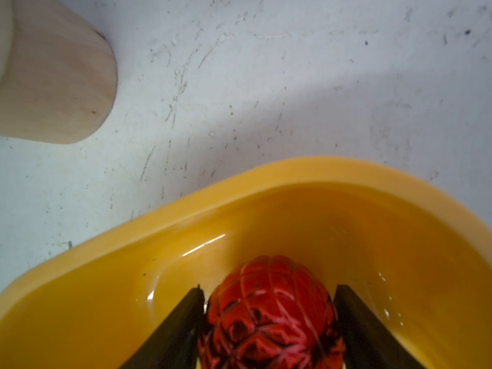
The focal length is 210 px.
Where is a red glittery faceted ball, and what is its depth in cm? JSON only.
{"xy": [272, 326], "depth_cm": 6.9}
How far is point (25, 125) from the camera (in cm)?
10.5
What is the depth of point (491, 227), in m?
0.102
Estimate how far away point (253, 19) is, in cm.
11.9
